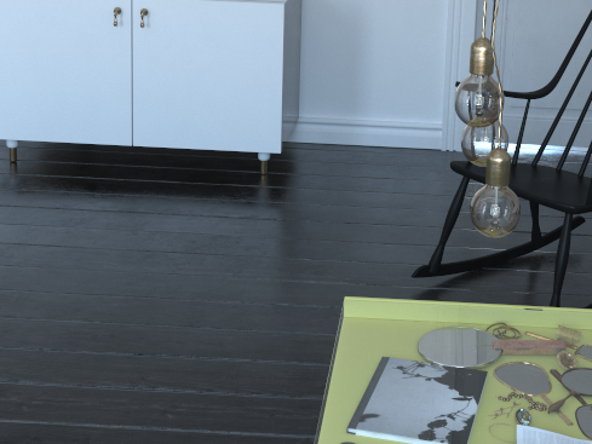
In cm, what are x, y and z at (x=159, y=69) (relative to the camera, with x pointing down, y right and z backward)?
(-60, -54, -429)

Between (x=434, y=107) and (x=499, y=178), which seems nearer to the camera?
(x=499, y=178)

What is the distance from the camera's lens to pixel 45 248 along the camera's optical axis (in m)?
3.75

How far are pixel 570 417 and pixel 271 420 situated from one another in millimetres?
8474

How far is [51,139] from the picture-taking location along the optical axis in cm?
445

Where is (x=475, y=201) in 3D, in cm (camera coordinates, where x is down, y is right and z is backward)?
(-3, 26, -155)

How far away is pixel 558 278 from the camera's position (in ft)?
10.1

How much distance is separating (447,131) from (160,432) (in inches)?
96.5

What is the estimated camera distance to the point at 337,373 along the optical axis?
385 inches

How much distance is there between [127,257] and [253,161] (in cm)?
108

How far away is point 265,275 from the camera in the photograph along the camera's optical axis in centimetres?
355

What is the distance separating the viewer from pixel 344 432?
32.4 feet

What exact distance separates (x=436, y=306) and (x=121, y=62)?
636 cm

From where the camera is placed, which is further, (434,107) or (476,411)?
(476,411)

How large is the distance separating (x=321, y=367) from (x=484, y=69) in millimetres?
1617

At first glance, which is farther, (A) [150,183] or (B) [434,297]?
(A) [150,183]

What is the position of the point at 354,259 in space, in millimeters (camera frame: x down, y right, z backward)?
(124, 197, -3669)

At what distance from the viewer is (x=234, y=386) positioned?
9.55 feet

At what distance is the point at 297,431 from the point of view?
2713 mm

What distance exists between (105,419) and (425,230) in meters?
1.52

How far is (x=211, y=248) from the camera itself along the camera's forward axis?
12.3 feet

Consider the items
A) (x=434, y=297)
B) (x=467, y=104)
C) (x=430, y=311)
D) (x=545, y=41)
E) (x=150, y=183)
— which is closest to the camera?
(x=467, y=104)

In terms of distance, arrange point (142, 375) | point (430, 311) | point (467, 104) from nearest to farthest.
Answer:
point (467, 104) → point (142, 375) → point (430, 311)
